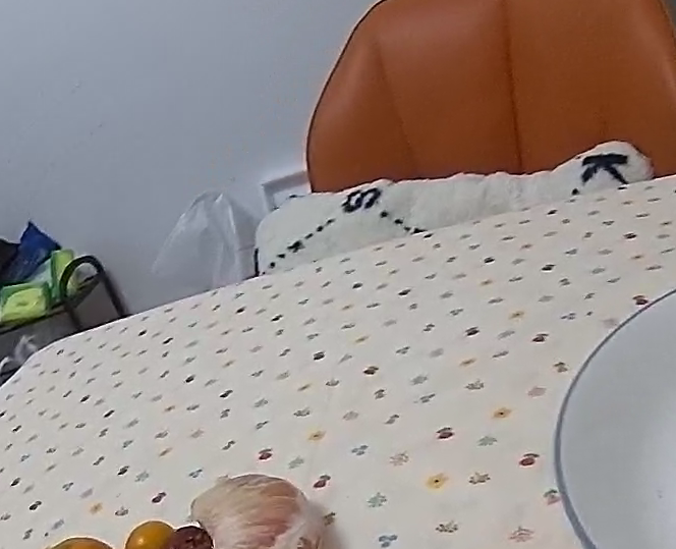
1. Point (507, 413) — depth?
It's about 31.1 cm away.
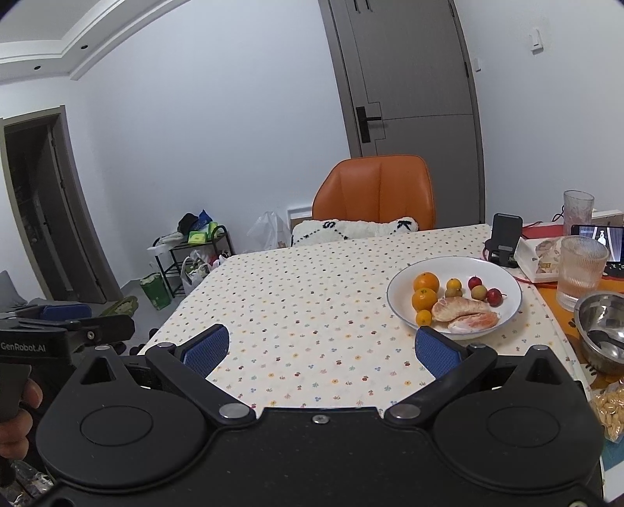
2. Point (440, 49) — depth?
It's about 137.0 cm away.
